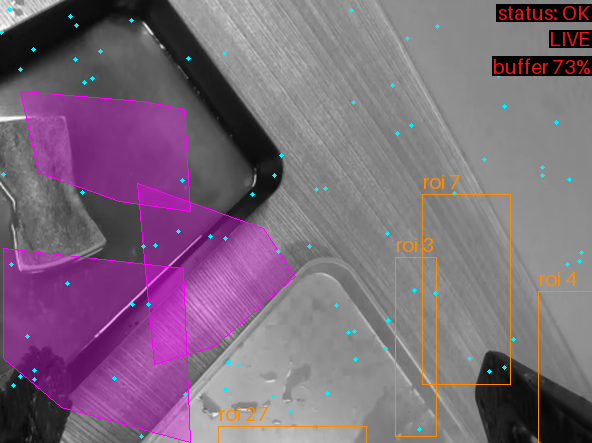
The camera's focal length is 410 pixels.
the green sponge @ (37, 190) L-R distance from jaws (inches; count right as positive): -6
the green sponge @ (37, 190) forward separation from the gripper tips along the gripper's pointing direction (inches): 6
